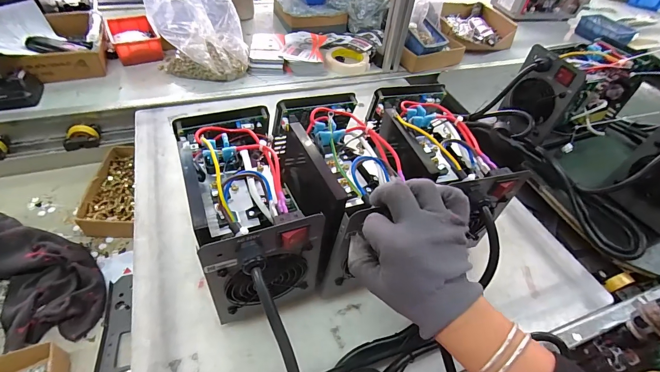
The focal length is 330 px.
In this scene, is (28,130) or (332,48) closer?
(28,130)

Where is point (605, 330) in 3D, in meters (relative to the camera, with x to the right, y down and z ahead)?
(0.342, 0.179, 0.414)

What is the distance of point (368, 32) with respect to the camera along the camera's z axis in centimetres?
89.1

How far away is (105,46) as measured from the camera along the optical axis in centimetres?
75.3

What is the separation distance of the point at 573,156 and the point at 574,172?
0.117 ft

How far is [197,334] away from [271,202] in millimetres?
188

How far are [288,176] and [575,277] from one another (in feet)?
1.43

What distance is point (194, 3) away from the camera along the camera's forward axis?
0.69 m

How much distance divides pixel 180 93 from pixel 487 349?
0.69m

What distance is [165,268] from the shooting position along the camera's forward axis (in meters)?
0.43

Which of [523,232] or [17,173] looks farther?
[17,173]

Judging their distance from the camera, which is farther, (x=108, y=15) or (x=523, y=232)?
(x=108, y=15)

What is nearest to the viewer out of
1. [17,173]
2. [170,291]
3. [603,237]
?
[170,291]

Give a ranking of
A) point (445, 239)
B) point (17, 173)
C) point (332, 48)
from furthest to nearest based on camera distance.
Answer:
1. point (332, 48)
2. point (17, 173)
3. point (445, 239)

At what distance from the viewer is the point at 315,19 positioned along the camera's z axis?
90.8 cm

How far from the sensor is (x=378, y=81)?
0.80 metres

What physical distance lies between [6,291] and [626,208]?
94.8cm

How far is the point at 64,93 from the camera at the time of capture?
2.150 feet

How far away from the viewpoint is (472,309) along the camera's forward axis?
26.5 centimetres

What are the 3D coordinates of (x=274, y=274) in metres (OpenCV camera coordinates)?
(-0.059, 0.094, 0.354)

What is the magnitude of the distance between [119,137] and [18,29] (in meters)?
0.37

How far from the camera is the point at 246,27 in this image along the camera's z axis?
3.108ft

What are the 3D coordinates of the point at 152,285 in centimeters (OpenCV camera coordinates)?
(-22.2, 12.5, 41.8)
